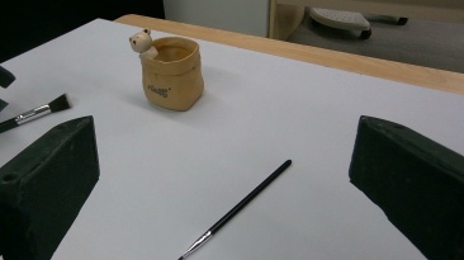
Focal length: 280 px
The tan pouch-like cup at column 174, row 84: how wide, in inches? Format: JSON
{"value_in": 3.0}
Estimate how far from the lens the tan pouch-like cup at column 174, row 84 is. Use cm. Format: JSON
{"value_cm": 34.5}
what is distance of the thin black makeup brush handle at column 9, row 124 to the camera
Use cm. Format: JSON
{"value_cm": 37.6}
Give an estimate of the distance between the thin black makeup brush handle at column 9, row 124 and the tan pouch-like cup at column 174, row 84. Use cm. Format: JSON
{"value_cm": 23.8}
